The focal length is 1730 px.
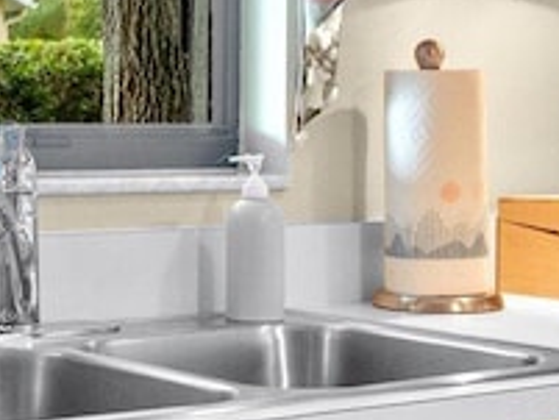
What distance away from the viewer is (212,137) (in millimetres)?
2475

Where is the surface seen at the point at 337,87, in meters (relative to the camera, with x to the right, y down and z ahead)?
(0.08, -0.17, 2.46)

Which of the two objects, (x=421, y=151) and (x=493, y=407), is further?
(x=421, y=151)

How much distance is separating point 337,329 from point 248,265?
0.14 meters

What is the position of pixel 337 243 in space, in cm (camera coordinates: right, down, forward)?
(8, 5, 244)

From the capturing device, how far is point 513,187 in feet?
8.83

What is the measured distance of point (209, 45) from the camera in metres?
2.51

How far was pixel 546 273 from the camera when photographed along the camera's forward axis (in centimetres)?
252

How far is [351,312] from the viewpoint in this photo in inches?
91.6

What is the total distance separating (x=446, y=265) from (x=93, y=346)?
56 cm

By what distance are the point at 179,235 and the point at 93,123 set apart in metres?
0.23

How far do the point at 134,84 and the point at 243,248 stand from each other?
387 mm

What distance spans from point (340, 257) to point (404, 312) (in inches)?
6.3

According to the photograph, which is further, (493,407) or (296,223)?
(296,223)

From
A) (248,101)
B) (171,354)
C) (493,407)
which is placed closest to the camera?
(493,407)

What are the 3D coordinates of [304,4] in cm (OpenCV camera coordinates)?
(3, -28, 235)

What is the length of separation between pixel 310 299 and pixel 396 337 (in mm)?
307

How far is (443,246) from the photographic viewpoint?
2337 millimetres

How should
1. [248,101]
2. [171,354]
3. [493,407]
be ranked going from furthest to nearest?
[248,101] > [171,354] > [493,407]

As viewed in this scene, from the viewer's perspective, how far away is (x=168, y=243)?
2.27 meters

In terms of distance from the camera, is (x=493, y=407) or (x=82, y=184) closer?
(x=493, y=407)

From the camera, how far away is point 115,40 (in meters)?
2.45

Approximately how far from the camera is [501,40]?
8.76 ft
